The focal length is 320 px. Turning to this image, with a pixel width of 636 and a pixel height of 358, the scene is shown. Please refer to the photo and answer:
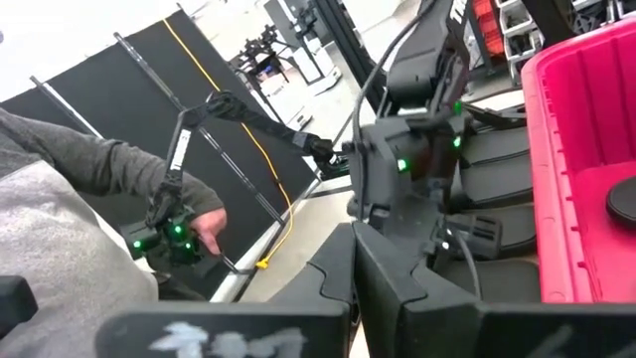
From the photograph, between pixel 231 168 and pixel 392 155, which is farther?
pixel 231 168

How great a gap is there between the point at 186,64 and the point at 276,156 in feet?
3.278

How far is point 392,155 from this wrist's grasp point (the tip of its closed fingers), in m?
0.195

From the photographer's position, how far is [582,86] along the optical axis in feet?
1.358

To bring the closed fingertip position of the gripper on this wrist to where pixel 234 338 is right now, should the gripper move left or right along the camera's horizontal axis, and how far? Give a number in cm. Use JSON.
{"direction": "left", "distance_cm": 2.0}

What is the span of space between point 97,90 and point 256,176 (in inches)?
47.92

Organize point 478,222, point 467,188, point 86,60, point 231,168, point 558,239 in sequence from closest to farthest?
point 558,239 < point 478,222 < point 467,188 < point 86,60 < point 231,168

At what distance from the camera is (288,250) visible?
233.1 centimetres

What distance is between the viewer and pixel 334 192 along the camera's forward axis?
104.69 inches

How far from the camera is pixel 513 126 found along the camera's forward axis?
2.089ft

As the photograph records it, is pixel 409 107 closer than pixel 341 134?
Yes

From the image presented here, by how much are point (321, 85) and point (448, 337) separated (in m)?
5.249

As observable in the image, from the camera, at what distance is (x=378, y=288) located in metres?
0.073

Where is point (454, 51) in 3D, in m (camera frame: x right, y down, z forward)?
(0.137, -0.132, 0.322)

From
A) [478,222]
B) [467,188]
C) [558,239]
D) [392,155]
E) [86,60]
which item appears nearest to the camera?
[558,239]

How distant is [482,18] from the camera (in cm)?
226.9

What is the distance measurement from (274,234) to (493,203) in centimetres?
229.5

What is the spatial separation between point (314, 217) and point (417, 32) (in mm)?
2231

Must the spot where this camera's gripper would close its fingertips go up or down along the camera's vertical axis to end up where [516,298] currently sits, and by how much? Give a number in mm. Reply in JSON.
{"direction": "down", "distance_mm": 121}

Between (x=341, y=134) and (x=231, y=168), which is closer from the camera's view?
(x=231, y=168)

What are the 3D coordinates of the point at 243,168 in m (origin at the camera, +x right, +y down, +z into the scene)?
(-0.609, -0.107, 2.599)

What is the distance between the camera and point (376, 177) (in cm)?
30.8

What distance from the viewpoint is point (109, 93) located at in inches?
79.30

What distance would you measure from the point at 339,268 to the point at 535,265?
431mm

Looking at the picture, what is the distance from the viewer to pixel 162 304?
35mm

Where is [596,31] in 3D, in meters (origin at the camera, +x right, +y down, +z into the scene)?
(0.340, -0.184, 0.390)

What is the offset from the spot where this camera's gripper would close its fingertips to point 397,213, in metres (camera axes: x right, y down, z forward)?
(0.068, 0.013, 0.213)
